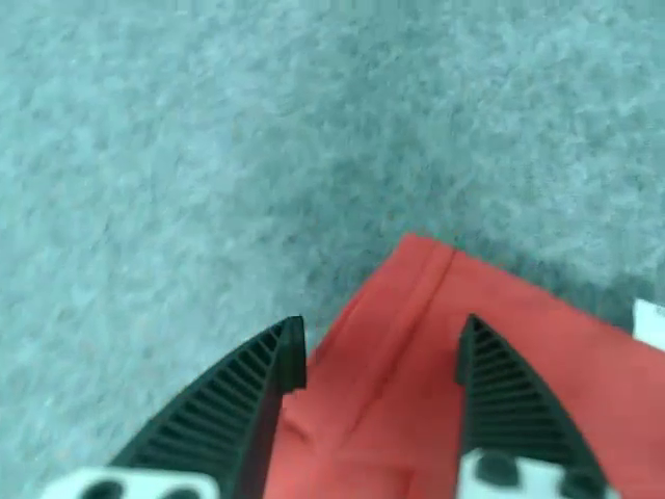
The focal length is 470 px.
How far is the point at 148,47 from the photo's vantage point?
0.593 feet

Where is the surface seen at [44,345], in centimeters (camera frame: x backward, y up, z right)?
(-18.1, -3.6, -11.0)

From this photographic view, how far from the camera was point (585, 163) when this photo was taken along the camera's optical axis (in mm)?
163

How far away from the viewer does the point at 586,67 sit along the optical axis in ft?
0.54

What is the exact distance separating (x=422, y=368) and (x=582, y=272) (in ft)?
0.22

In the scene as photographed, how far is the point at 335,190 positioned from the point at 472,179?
0.05 m

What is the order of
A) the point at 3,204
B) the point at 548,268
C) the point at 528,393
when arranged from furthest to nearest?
1. the point at 3,204
2. the point at 548,268
3. the point at 528,393

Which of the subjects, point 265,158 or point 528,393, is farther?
point 265,158

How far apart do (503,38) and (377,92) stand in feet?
0.16

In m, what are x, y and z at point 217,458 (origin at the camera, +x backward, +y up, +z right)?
(-0.082, -0.036, -0.020)

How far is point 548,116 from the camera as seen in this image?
16.5 cm

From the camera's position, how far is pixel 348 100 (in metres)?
0.17

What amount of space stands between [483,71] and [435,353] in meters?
0.10

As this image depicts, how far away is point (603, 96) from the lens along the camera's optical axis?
6.42 inches

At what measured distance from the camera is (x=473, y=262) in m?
0.15

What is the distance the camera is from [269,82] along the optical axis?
0.18 meters
